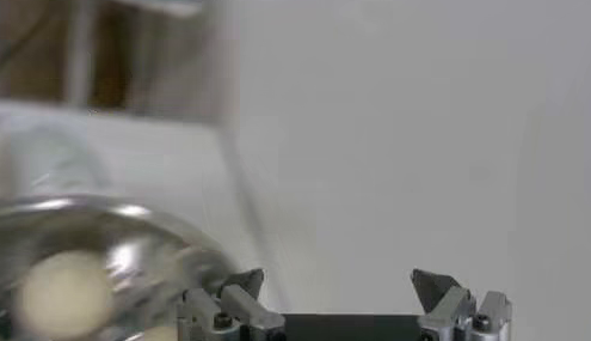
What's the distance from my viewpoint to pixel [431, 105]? 39.8 centimeters from the camera.
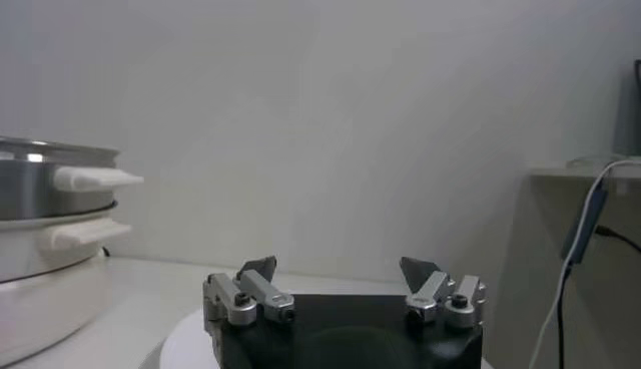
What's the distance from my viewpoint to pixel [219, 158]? 67.6 centimeters from the camera.
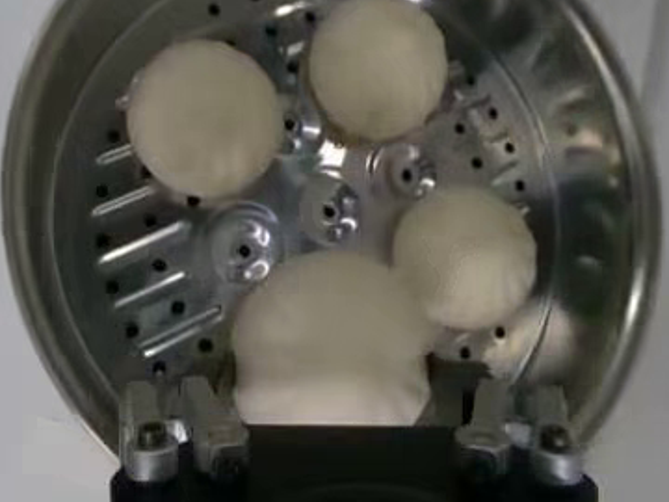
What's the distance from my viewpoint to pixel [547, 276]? 31.7 centimeters from the camera.
